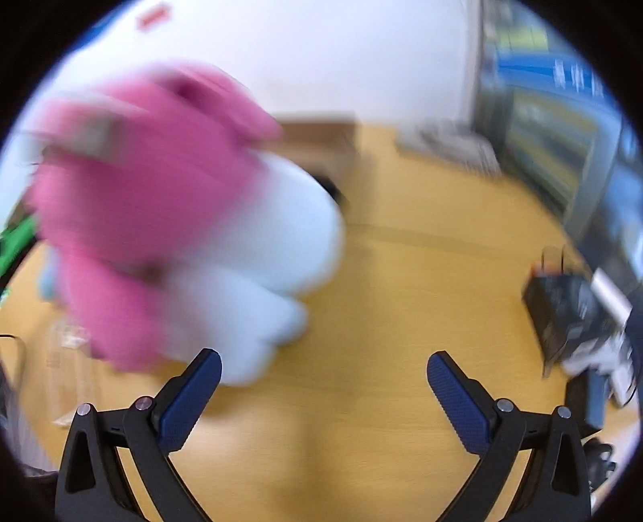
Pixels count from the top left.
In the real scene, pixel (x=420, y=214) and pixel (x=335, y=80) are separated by 77 cm, point to point.
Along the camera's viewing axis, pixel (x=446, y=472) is 13 cm out.
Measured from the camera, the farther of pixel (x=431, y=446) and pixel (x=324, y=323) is pixel (x=324, y=323).
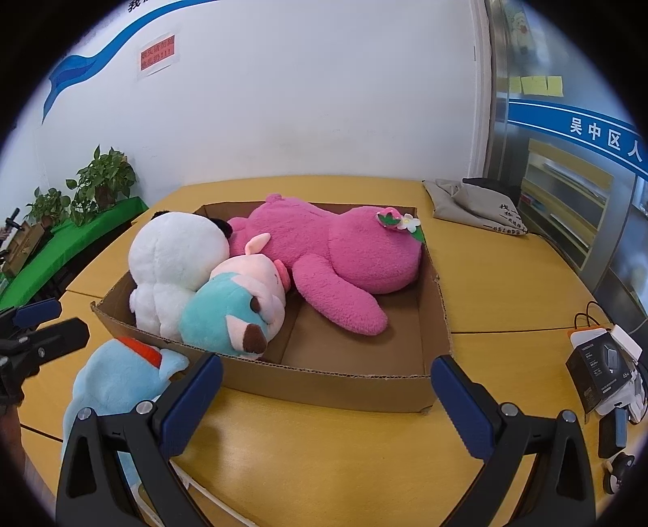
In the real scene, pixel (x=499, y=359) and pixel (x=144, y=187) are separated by 156 cm, point to point.
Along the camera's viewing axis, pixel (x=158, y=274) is 27 cm out.
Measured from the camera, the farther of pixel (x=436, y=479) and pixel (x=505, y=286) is pixel (x=505, y=286).
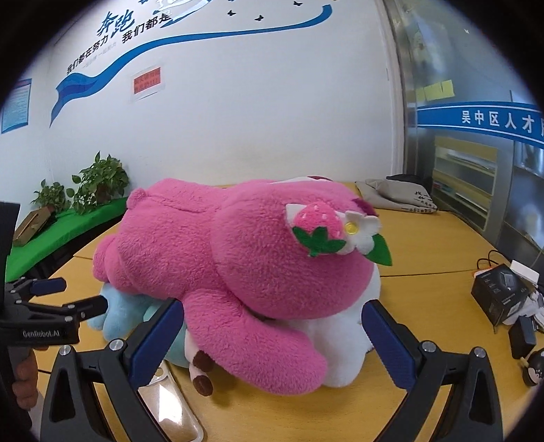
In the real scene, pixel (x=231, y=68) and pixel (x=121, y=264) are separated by 113 cm, point to point.
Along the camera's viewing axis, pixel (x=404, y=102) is 84 cm out.
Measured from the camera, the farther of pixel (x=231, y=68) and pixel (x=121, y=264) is pixel (x=231, y=68).
